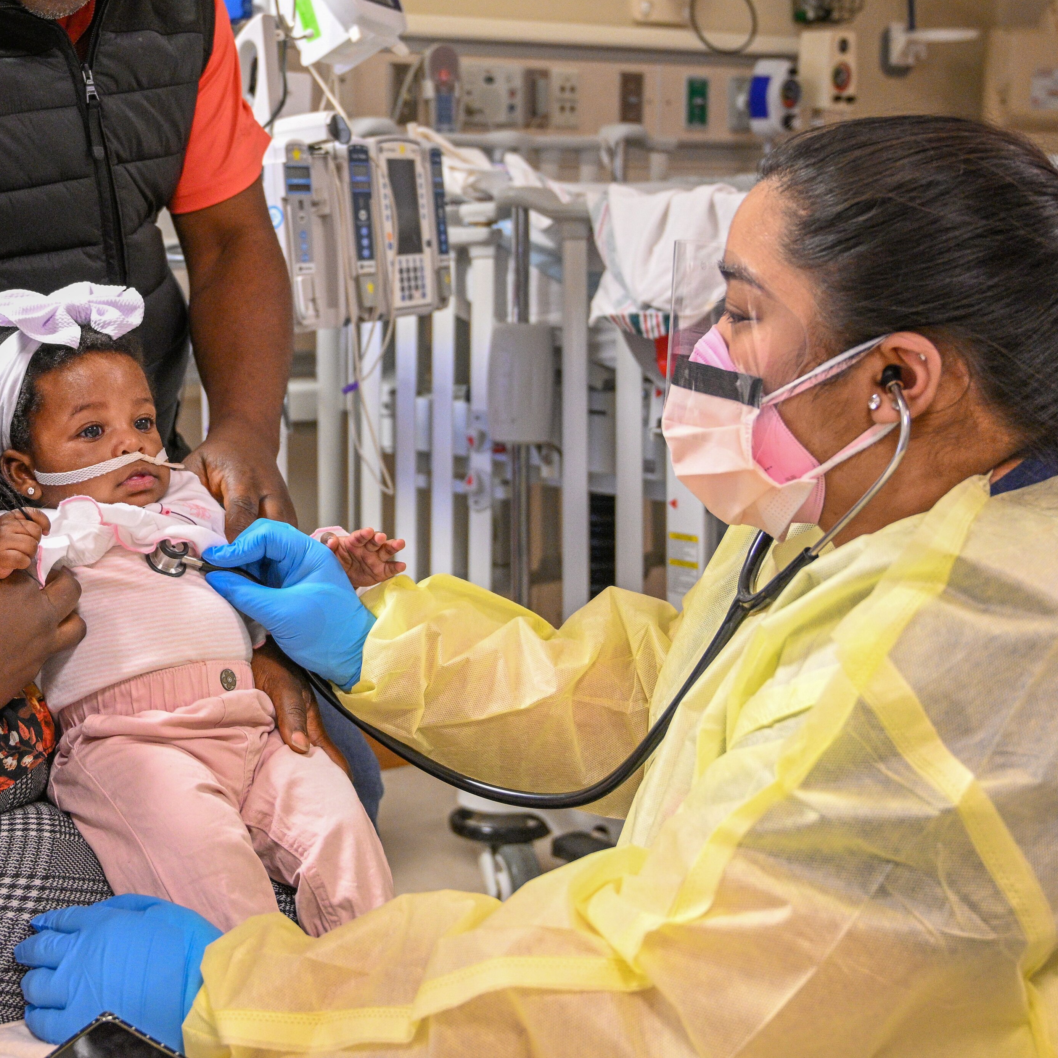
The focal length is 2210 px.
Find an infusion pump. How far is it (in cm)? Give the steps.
Position in the image: (360, 227)
Endpoints: (293, 138), (411, 311)
Size in pixels = sqrt((411 - 293)^2 + (311 - 138)^2) = 209 px
Real size: about 20.8 cm
Distance from the camera = focal length * real size / size in pixels = 2210 * 20.8 / 209 = 219.9 cm
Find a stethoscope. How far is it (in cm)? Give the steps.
Position in the image: (663, 725)
Endpoints: (348, 713), (909, 444)
Size in pixels = sqrt((909 - 348)^2 + (713 - 444)^2) = 622 px
Real size: about 38.1 cm
Distance from the camera = focal length * real size / size in pixels = 2210 * 38.1 / 622 = 135.4 cm
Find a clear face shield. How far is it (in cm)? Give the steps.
Position in the image: (743, 397)
Endpoints: (701, 245), (781, 538)
Size in pixels = sqrt((781 - 701)^2 + (538 - 245)^2) = 304 px
Real size: about 17.6 cm
Distance from the camera = focal length * real size / size in pixels = 2210 * 17.6 / 304 = 127.9 cm
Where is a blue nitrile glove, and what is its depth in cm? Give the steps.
Position in the image: (297, 597)
Endpoints: (236, 536), (360, 662)
Size in pixels = sqrt((360 - 236)^2 + (662 - 536)^2) = 177 px
Real size: about 12.0 cm
Distance from the camera = focal length * real size / size in pixels = 2210 * 12.0 / 177 = 149.8 cm
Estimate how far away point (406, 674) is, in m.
1.473
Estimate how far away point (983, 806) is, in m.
1.093
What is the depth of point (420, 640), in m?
1.481
